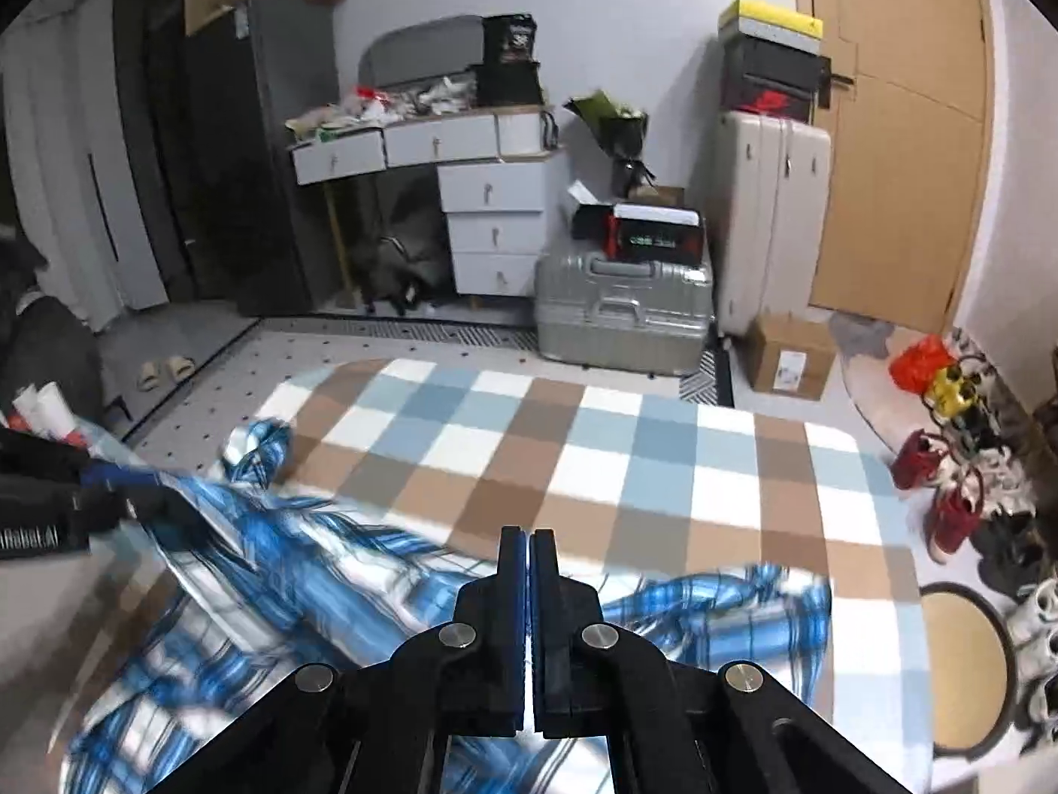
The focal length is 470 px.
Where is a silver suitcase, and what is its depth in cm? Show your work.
Position in the image: (598, 311)
Opposite edges: (535, 301), (712, 313)
Size in pixels = sqrt((712 - 535)**2 + (313 - 301)**2) = 177 px
True size ~ 43.9 cm
Depth = focal length * true size / size in pixels = 470 * 43.9 / 177 = 116.6 cm
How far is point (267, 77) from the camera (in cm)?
108.2
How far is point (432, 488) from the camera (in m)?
0.386
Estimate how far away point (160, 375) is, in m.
1.444
